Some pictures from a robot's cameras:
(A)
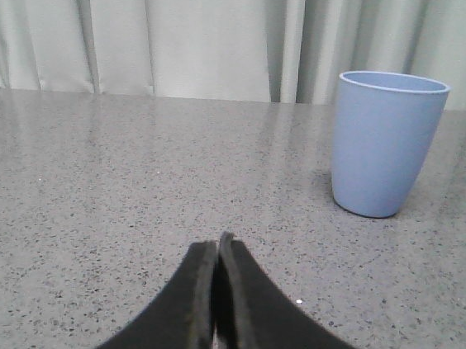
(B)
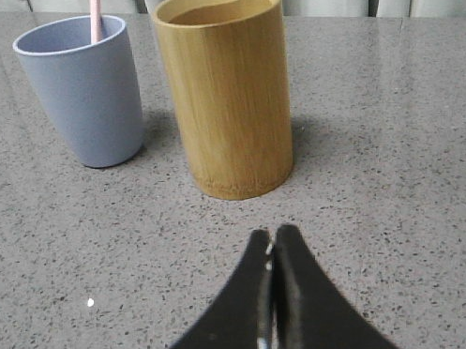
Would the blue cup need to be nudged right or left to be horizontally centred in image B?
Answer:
right
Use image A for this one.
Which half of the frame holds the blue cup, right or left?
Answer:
right
